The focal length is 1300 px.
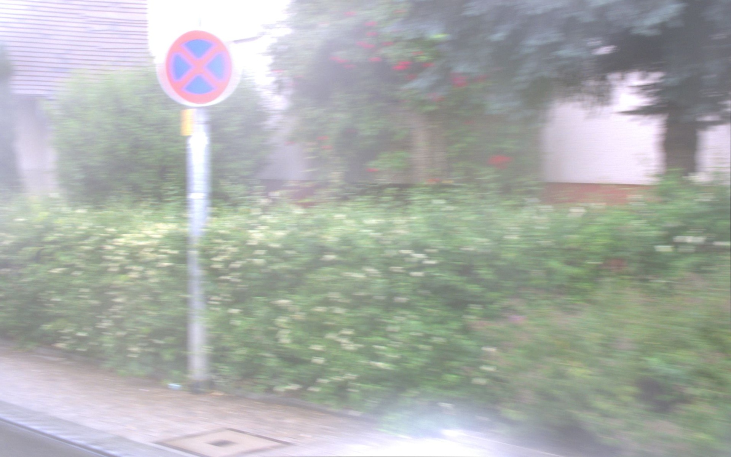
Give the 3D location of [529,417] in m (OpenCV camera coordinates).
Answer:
(0.93, 1.08, 7.29)

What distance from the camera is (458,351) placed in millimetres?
7809

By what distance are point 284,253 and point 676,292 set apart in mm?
3070

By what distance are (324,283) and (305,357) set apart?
0.71m

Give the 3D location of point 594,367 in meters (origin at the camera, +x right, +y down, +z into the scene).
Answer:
(1.22, 0.75, 6.89)

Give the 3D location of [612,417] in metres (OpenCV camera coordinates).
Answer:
(1.30, 1.00, 6.81)

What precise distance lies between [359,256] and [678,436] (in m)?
2.89

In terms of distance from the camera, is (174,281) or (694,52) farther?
(174,281)

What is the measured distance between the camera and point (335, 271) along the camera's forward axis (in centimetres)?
885

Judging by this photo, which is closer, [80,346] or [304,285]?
[304,285]

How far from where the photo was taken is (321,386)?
30.6 ft

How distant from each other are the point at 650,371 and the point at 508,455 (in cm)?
119

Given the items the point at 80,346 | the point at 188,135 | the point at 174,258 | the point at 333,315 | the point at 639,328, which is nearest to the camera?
the point at 639,328

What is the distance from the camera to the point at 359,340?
8.58m

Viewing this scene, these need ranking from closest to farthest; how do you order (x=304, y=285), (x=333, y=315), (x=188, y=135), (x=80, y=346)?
(x=333, y=315) < (x=304, y=285) < (x=80, y=346) < (x=188, y=135)

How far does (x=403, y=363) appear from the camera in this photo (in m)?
8.10

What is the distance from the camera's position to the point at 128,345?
11496mm

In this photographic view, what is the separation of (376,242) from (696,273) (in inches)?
81.7

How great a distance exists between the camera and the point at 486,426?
7827 mm

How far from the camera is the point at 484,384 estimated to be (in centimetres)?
774

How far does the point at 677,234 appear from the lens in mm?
7600

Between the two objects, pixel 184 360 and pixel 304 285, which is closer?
pixel 304 285

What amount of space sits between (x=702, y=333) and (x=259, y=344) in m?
3.91
